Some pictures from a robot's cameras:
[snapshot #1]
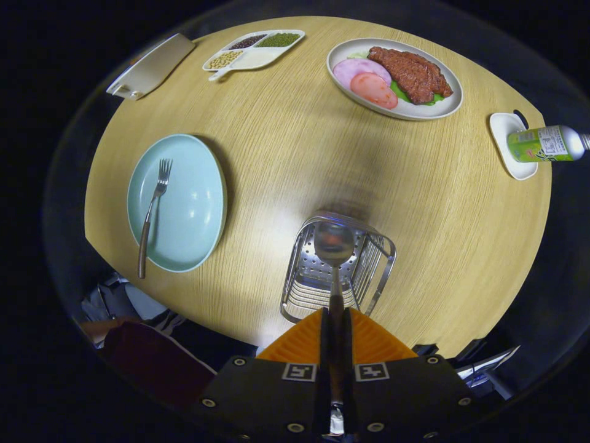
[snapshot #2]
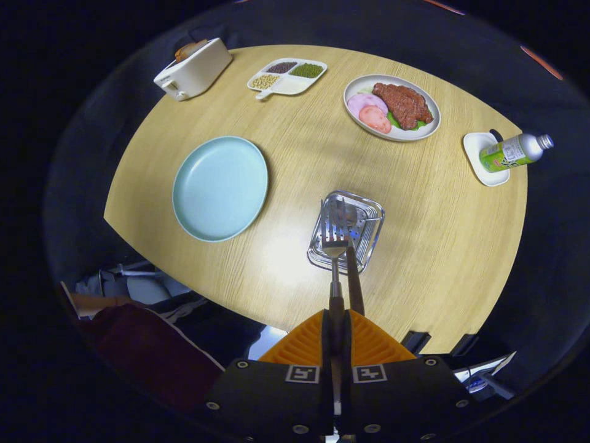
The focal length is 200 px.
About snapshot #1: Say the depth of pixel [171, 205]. around 0.260 m
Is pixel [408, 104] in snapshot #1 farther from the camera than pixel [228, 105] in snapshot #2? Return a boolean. false
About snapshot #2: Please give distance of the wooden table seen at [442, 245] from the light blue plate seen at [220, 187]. around 0.429 m
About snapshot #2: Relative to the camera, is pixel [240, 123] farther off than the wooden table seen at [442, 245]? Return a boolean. true
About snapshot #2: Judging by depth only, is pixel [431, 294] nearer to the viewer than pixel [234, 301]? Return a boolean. true
